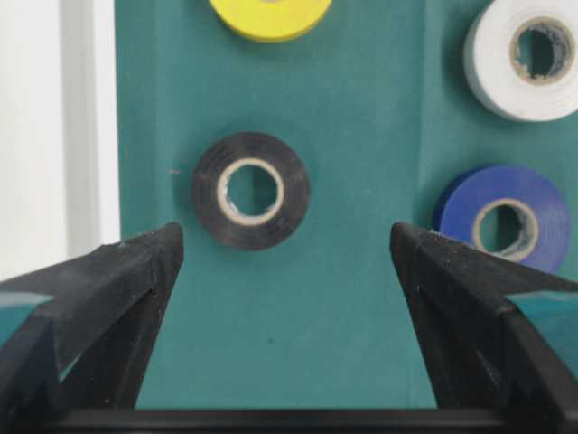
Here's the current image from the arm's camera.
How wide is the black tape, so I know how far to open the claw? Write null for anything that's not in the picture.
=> 6.6 cm
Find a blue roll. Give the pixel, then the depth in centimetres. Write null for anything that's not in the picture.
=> column 542, row 194, 32.4 cm
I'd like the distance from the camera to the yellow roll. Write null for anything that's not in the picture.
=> 31.2 cm
